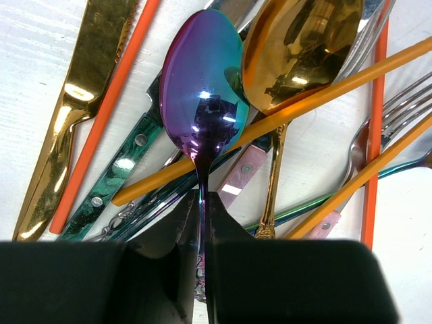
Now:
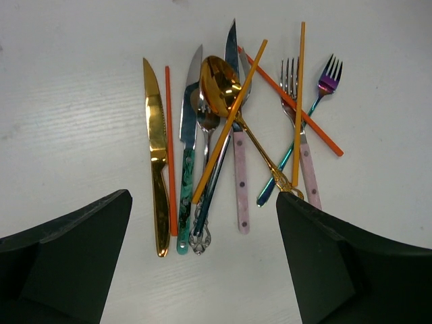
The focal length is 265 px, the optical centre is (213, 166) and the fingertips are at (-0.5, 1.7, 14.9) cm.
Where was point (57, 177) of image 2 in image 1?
out of view
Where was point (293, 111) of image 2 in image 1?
[362, 163]
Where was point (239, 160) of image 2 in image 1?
[225, 193]
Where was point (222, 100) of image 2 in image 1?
[274, 85]
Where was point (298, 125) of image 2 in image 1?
[350, 189]
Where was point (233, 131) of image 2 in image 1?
[250, 144]
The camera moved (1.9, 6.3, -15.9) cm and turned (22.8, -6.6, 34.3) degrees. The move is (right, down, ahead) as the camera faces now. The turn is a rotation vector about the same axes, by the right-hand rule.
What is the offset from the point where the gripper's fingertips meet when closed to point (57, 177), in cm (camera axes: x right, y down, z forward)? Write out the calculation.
In image 1: out of view, so can't triangulate
Depth ~ 27.1 cm
Right of the camera ~ -16.1 cm
Down from the camera ~ 1.2 cm
From the fingertips = (right, down, depth) - fingertips = (-16.1, 1.2, 27.1) - (-0.5, 1.7, 14.9) = (-15.6, -0.5, 12.2) cm
Would the fingertips close on that exact spot? no
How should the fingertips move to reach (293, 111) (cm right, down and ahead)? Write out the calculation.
In image 1: (362, 163)
Lens distortion: small
Without the rotation = (362, 163) rotated by (-22.8, 6.6, -34.3) degrees = (406, 167)
Shift in x = 406 - 293 = 113 px
Pixels from centre = 406 - 213 = 193 px
Depth = (focal length * move right - pixels from centre * move ahead) / shift = (265 * 1.9 - 193 * (-15.9)) / 113 = (503.5 - (-3068.7)) / 113 = 3572.2 / 113 = 31.6 cm
Right of the camera = (x - centre x) * depth / focal length = (293 - 213) * 31.6 / 265 = 9.5 cm
Down from the camera = (y - centre y) * depth / focal length = (111 - 166) * 31.6 / 265 = -6.6 cm
From the fingertips = (right, down, depth) - fingertips = (9.5, -6.6, 31.6) - (-0.5, 1.7, 14.9) = (10.0, -8.3, 16.7) cm
Would the fingertips close on that exact spot? no
